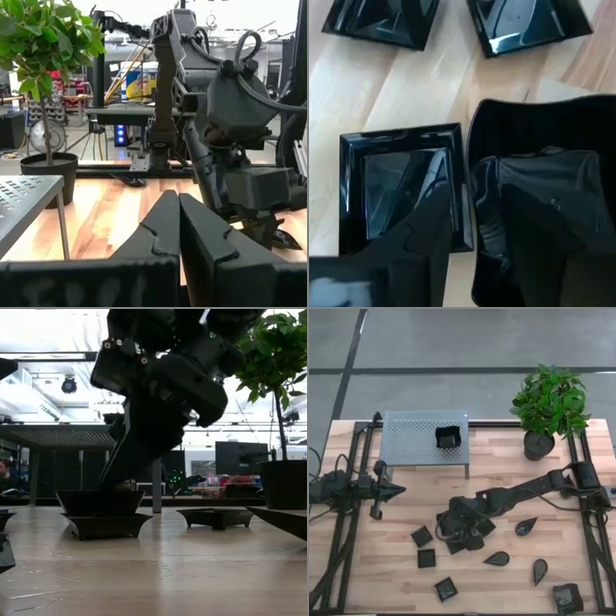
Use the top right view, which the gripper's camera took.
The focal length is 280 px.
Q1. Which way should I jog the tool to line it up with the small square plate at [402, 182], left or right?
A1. The side of the gripper that the small square plate at [402, 182] is on is the left.

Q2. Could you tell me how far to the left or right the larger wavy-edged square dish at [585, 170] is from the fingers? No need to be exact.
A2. With respect to the gripper tips, the lateral displacement of the larger wavy-edged square dish at [585, 170] is 2 in to the right.

